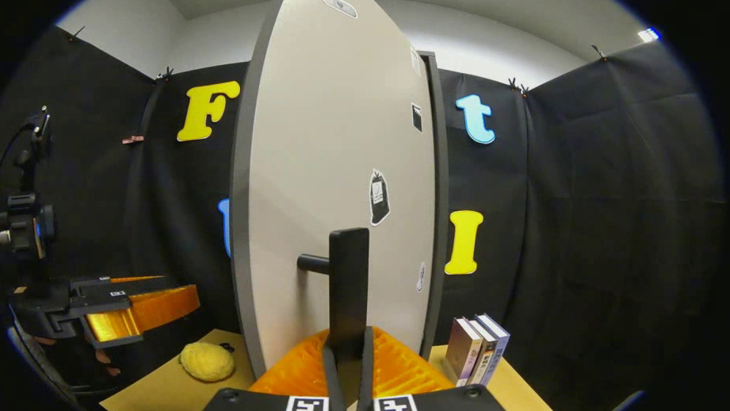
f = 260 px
[request] distance camera pixel [403, 135]
No need to be exact.
[reply] 10 inches
[request] distance camera pixel [351, 219]
No need to be exact.
[reply] 7 inches
[request] distance camera pixel [374, 361]
No need to be exact.
[reply] 4 inches
[request] distance camera pixel [343, 36]
No need to be exact.
[reply] 7 inches
[request] distance camera pixel [406, 362]
No need to be exact.
[reply] 4 inches
[request] distance camera pixel [319, 228]
No need to be exact.
[reply] 6 inches
[request] Tell me the distance from the viewpoint to pixel [369, 382]. No need to be exact.
[reply] 3 inches
